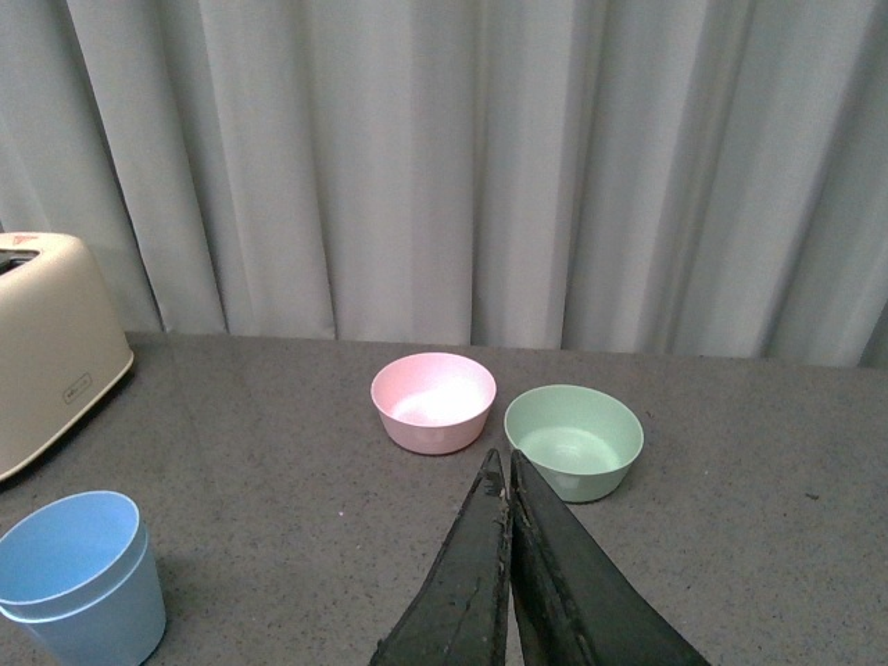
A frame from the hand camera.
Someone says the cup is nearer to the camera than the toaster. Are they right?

yes

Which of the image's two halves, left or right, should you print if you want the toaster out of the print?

right

